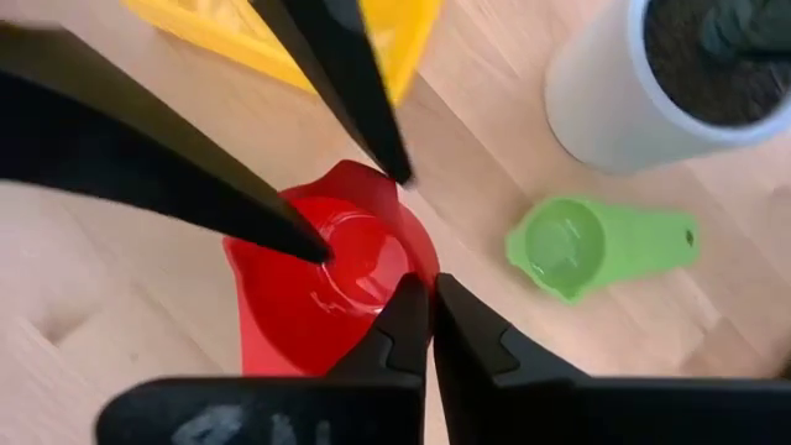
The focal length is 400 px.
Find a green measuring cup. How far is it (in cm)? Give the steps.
Location: (586, 245)
Edge pixels: (588, 199), (615, 281)
Span in pixels = sqrt((615 - 588)^2 + (281 - 199)^2) = 86 px
Actual span ≈ 4.8 cm
Distance from the camera = focal length * actual span / span in pixels = 400 * 4.8 / 86 = 22.3 cm
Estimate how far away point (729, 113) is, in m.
0.179
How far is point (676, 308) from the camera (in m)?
0.247
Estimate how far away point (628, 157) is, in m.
0.214
